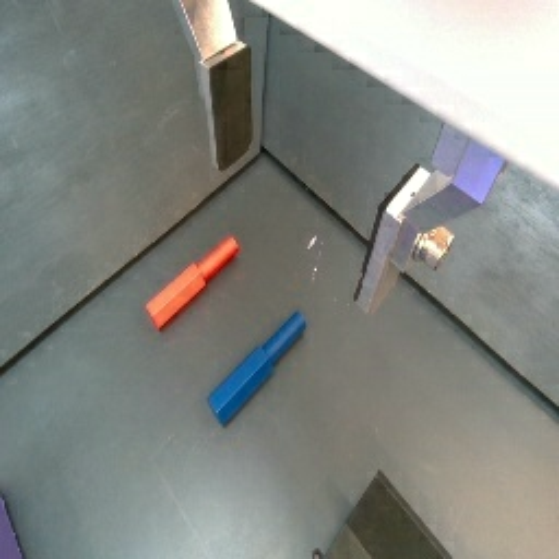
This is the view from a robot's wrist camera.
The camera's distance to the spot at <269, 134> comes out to 43 cm.
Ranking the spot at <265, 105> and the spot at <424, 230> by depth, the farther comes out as the spot at <265, 105>.
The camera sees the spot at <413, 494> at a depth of 26 cm.
